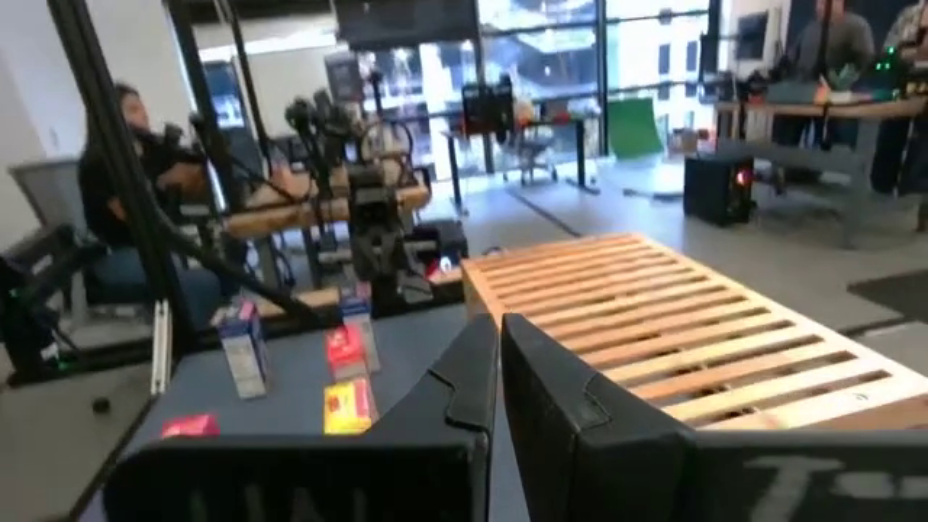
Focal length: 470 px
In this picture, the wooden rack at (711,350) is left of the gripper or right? right
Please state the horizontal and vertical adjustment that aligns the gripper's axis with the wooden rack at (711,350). 0.196 m right, then 0.152 m down
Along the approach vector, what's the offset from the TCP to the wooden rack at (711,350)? 0.243 m
